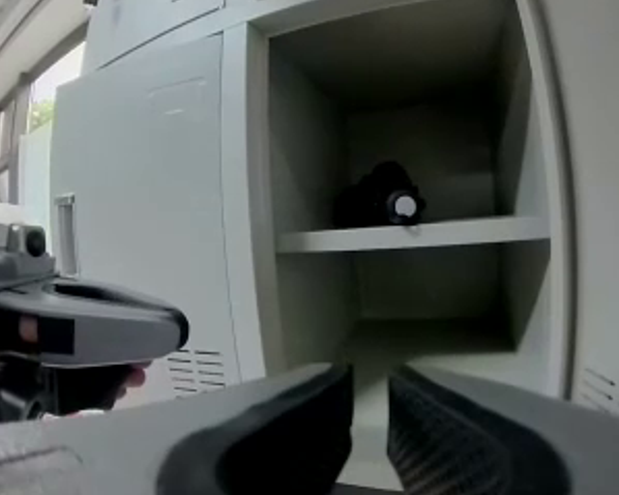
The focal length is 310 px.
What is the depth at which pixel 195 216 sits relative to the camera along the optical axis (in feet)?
0.98

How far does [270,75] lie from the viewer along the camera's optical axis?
353 mm

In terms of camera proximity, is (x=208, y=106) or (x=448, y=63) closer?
(x=208, y=106)

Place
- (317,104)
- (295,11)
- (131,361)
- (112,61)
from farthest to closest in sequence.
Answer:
(317,104), (112,61), (295,11), (131,361)

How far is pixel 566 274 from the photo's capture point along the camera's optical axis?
0.610 ft

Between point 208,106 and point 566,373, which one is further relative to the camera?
point 208,106

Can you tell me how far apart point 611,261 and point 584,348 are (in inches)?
2.90

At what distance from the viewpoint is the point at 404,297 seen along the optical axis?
2.085 ft

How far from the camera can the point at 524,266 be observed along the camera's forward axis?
13.56 inches

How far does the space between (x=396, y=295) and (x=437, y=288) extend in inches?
3.47

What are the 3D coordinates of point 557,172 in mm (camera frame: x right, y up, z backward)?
(180, 52, -181)

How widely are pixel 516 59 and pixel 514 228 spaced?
205mm

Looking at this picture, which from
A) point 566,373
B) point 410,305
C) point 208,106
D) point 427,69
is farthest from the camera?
point 410,305

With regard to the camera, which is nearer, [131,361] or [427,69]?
[131,361]

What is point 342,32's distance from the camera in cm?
32.2

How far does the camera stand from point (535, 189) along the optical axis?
10.70 inches

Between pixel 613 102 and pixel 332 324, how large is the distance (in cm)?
44.7

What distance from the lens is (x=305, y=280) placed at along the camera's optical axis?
40.0 cm

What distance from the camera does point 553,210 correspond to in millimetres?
191

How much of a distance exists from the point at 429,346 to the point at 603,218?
39.6 cm

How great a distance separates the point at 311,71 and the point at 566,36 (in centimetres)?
35.2

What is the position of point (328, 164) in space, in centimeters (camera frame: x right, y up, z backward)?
(3.0, 14.2, -52.2)

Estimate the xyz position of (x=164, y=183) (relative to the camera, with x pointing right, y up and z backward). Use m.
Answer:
(-0.149, 0.062, -0.306)
